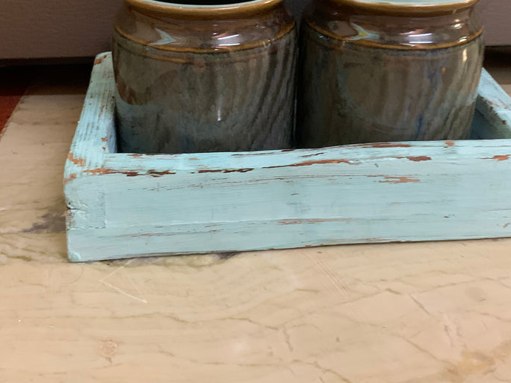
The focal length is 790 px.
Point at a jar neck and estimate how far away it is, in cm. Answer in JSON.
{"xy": [203, 28], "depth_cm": 41.5}
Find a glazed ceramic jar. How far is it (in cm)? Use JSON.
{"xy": [203, 45], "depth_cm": 41.5}
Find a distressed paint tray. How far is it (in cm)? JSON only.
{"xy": [307, 188], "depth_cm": 42.5}
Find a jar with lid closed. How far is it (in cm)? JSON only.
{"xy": [390, 43], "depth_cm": 42.4}
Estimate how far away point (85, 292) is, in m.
0.409
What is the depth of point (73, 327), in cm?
38.8
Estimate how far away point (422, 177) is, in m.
0.429
